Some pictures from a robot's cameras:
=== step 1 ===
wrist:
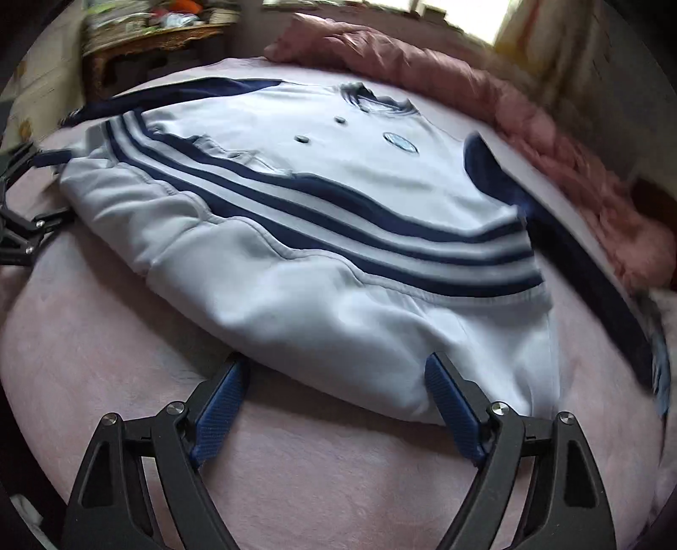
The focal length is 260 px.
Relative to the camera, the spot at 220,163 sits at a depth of 7.5 in.
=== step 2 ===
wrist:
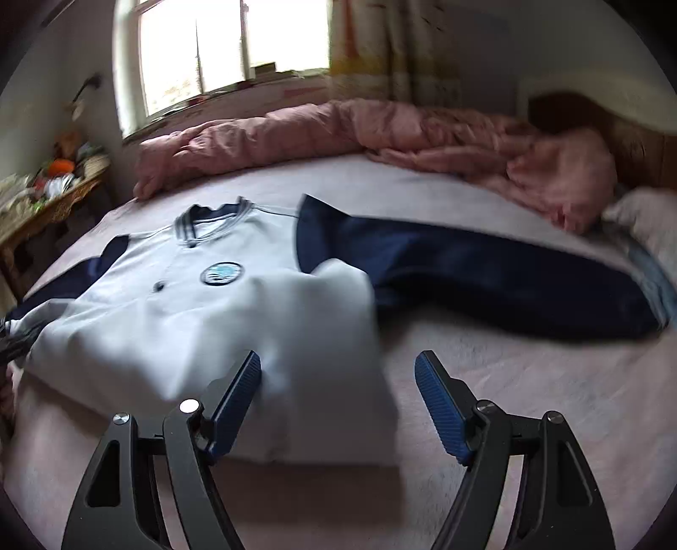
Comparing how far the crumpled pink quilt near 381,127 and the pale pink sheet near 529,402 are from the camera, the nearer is the pale pink sheet.
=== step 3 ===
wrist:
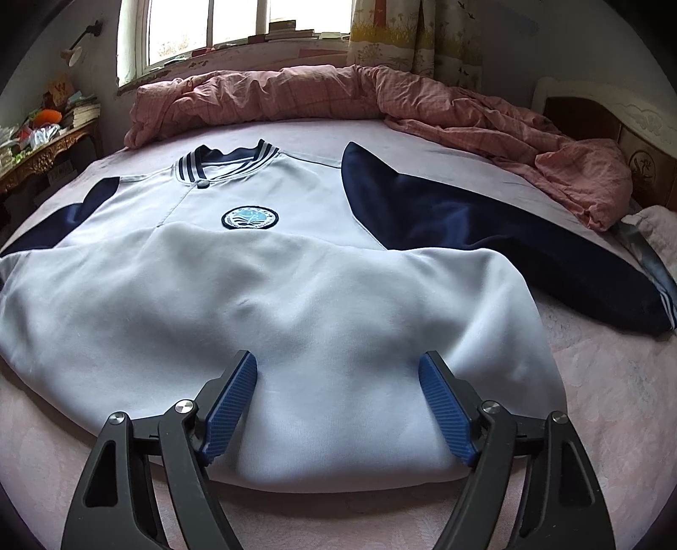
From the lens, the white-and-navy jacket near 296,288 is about 5.4 in away.
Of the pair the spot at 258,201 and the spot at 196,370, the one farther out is the spot at 258,201.
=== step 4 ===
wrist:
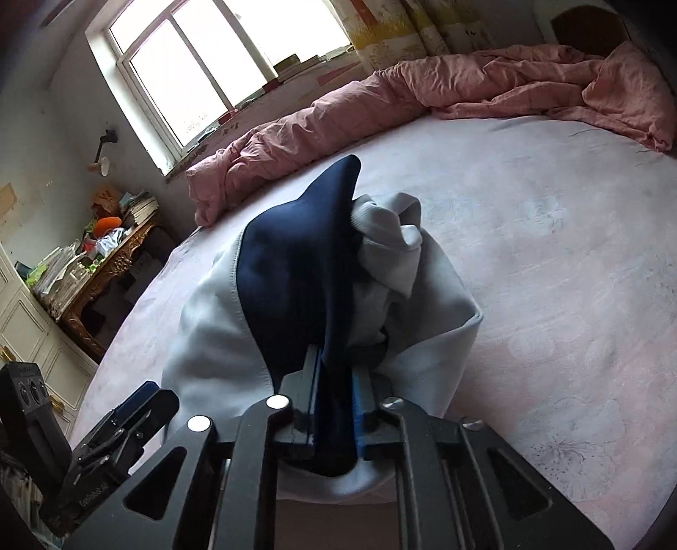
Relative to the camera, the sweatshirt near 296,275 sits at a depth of 4.5 in.
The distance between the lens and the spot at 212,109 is 42.3 in.
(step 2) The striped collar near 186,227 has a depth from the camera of 18.0 in.
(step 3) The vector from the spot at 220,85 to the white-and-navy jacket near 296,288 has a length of 36.4 in.
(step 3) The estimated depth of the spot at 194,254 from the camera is 5.9 in.
